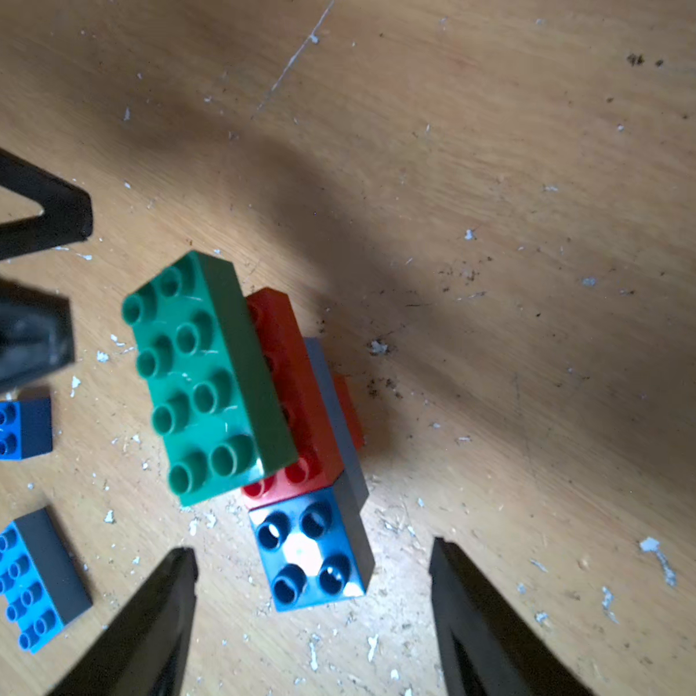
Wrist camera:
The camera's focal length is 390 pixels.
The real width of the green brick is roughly 0.04 m.
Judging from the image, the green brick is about 0.06 m long.
